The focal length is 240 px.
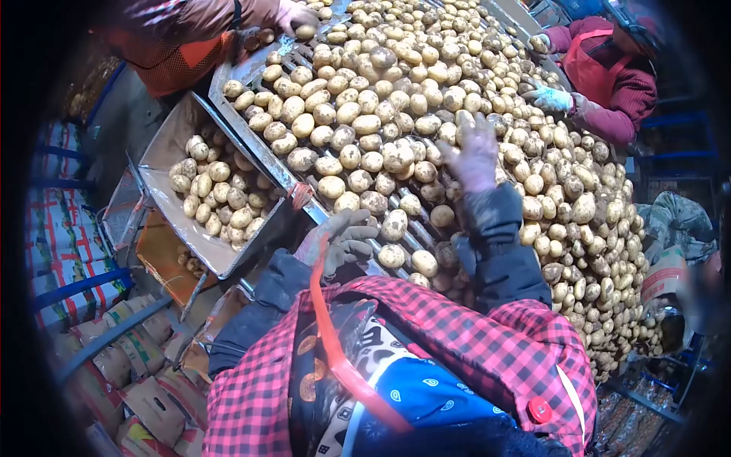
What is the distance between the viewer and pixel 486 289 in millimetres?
348

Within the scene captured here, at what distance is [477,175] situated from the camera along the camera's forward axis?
0.337m

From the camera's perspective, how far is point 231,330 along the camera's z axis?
11.14 inches

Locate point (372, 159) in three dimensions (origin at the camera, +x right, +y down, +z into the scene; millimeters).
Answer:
(-22, -145, 438)

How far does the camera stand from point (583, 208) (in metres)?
0.378

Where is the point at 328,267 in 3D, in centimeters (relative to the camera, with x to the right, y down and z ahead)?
(-9.3, 5.5, 38.1)

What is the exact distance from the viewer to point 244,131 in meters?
0.386

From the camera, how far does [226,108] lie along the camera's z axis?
0.375 metres

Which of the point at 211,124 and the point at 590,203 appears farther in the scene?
the point at 211,124

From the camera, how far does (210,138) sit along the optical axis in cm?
47.9

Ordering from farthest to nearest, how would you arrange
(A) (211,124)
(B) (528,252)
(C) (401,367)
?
(A) (211,124) → (B) (528,252) → (C) (401,367)

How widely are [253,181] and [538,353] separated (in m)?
0.639

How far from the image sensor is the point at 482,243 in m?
0.357

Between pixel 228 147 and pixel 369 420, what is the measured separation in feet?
2.240

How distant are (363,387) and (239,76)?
0.694 meters

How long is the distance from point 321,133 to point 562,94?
26.67 inches

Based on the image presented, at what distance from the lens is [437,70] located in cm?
45.9

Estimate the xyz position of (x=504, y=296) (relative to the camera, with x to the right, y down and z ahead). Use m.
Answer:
(0.180, 0.094, 0.310)

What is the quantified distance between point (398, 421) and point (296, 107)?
0.522m

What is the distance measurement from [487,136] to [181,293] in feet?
4.443

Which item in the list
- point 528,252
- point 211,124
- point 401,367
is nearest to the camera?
point 401,367
